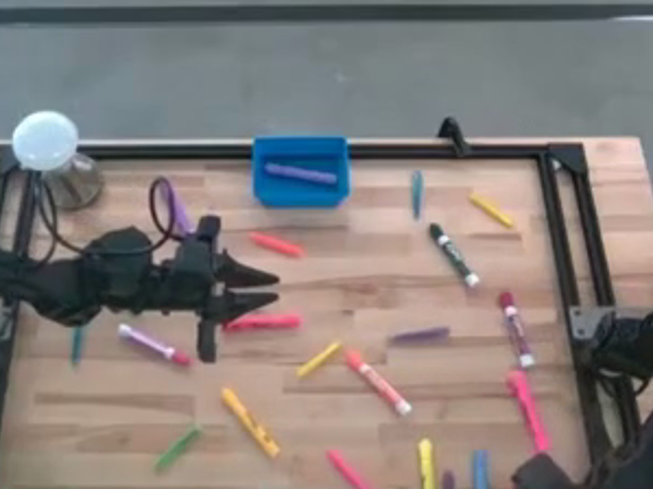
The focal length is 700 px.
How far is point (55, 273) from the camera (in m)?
0.82
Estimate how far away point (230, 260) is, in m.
0.87
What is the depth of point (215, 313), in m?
0.84
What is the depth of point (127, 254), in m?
0.78
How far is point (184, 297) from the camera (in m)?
0.84
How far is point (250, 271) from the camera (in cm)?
87.8
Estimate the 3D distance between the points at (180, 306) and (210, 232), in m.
0.10
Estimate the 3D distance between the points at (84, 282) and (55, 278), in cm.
3.8
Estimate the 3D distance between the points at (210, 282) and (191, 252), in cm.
6.9
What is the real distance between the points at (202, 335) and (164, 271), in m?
0.10
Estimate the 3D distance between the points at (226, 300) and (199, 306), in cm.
4.1
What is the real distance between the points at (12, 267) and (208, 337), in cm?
23.3
